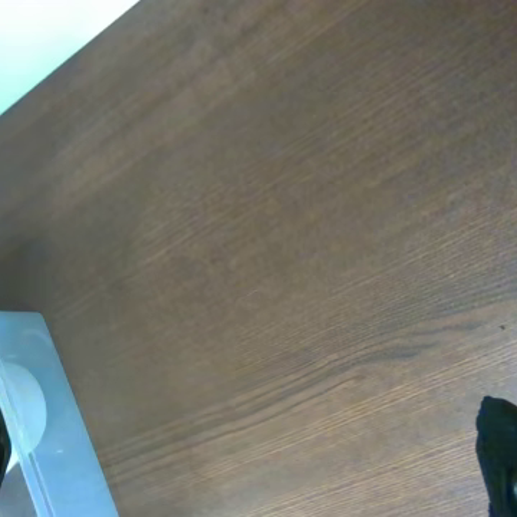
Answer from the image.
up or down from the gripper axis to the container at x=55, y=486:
Down
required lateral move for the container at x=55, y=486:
Left
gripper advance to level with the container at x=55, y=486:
21.0 centimetres
